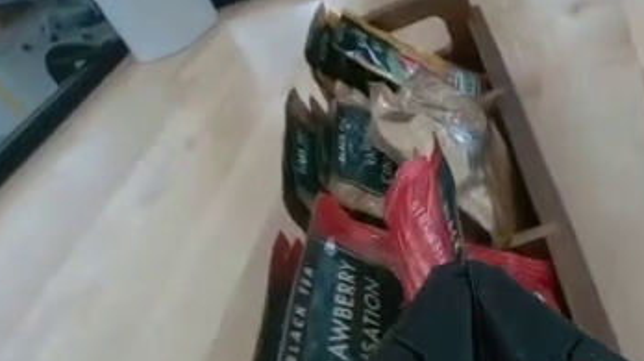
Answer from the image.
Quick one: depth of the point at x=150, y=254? Estimated at 33.7 centimeters.
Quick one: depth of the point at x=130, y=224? Estimated at 37.4 centimeters.
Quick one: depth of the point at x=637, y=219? Estimated at 20.3 centimeters.
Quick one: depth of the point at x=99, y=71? Estimated at 63.5 centimeters.
